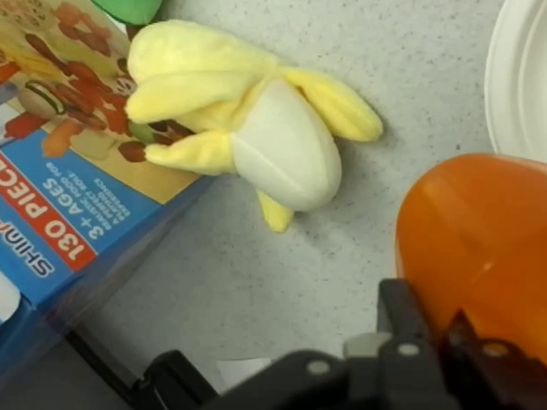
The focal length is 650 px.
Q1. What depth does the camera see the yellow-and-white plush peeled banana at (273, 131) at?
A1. 30.5 centimetres

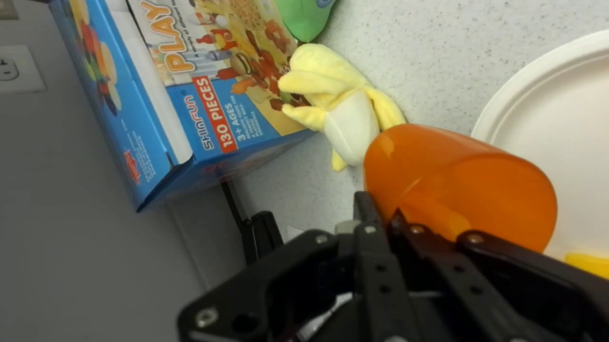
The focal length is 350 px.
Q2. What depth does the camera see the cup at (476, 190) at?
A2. 17.0 centimetres

